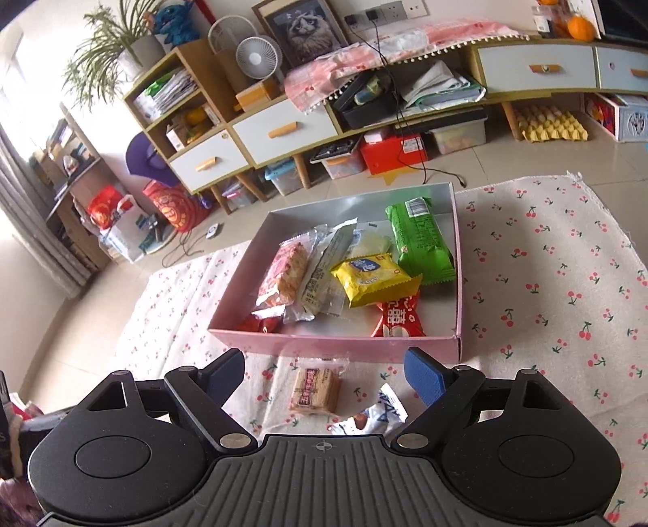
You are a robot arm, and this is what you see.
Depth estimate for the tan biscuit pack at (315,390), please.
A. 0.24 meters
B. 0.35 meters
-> A.
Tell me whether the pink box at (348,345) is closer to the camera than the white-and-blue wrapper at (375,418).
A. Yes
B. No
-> B.
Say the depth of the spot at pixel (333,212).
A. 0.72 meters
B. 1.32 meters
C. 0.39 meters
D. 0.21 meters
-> C.
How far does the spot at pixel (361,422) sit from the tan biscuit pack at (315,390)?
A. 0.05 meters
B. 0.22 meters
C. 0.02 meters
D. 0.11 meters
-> A.
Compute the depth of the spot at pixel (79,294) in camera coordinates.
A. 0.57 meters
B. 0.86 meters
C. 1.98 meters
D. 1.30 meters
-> C.
